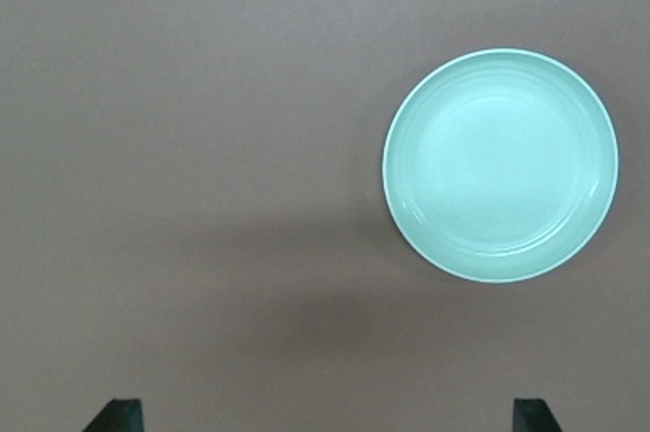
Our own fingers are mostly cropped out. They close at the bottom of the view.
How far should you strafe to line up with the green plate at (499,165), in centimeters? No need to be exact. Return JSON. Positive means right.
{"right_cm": 12}

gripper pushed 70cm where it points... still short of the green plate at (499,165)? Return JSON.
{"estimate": false}

